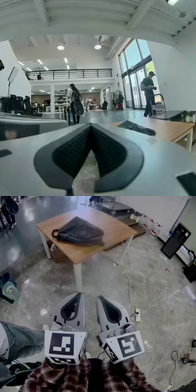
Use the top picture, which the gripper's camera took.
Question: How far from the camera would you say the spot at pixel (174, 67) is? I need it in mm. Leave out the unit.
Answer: 2604

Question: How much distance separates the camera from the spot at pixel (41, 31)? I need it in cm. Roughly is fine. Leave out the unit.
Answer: 142

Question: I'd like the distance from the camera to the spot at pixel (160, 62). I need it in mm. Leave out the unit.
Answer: 3171

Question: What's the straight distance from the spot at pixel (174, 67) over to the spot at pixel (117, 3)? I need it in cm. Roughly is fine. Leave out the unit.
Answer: 288

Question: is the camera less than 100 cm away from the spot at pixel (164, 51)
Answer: nope

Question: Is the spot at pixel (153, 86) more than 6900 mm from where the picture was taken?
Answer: nope

